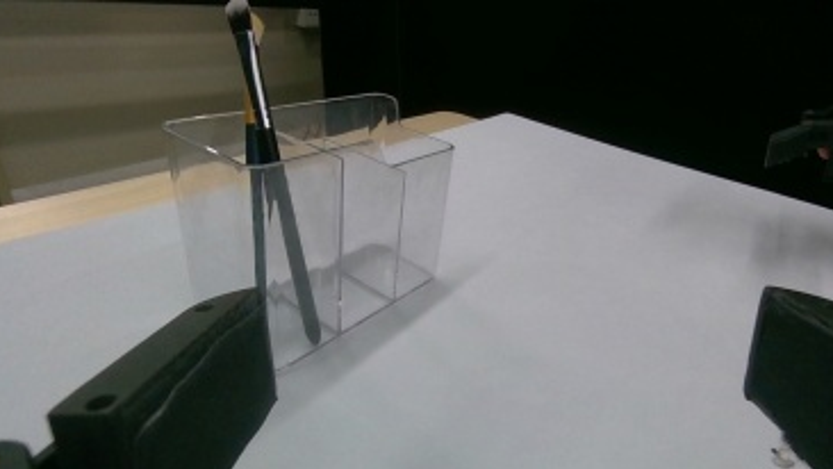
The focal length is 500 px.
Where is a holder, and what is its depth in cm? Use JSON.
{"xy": [351, 194], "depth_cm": 21.6}
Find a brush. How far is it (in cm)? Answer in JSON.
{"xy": [260, 133], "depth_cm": 21.5}
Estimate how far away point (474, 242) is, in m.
0.360
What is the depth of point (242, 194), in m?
0.176
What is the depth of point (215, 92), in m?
1.534
